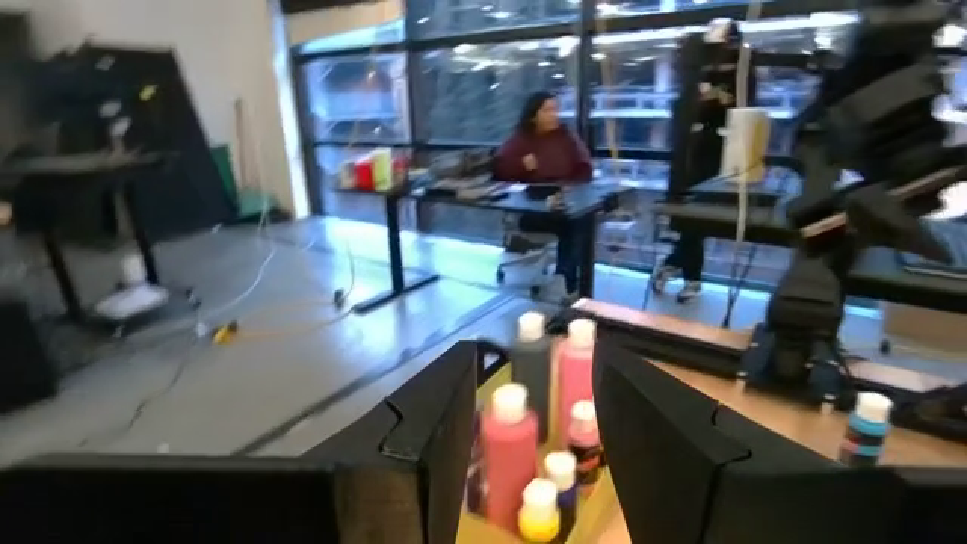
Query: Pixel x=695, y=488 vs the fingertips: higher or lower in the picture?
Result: Lower
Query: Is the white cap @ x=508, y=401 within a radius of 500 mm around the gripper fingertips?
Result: Yep
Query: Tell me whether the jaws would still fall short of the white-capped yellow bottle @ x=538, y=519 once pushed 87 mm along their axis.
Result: Yep
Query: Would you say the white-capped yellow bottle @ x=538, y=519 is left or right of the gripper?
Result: Right
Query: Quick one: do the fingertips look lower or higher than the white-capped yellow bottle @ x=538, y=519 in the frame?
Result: Higher
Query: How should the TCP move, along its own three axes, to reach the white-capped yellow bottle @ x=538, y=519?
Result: 30 mm to the right / 262 mm down / 206 mm forward
